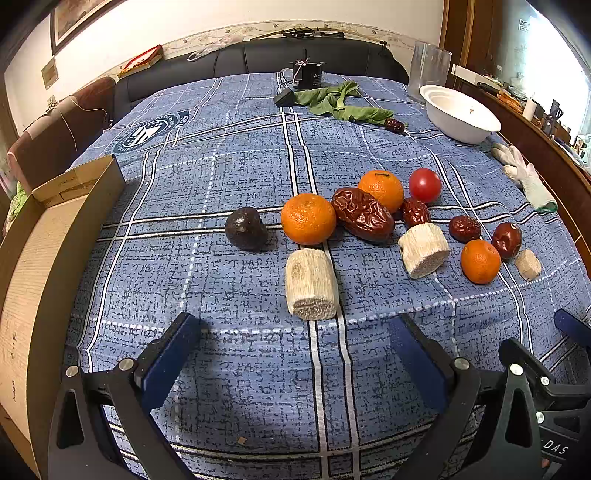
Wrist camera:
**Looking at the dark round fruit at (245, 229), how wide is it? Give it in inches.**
0.9 in

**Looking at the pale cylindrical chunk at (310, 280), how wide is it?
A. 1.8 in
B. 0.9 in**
B. 0.9 in

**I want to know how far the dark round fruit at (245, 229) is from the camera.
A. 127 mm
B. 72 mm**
A. 127 mm

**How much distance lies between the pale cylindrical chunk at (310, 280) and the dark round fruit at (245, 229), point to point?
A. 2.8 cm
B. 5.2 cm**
B. 5.2 cm

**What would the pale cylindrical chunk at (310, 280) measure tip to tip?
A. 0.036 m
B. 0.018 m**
A. 0.036 m

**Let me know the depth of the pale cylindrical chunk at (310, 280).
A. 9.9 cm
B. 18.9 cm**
A. 9.9 cm

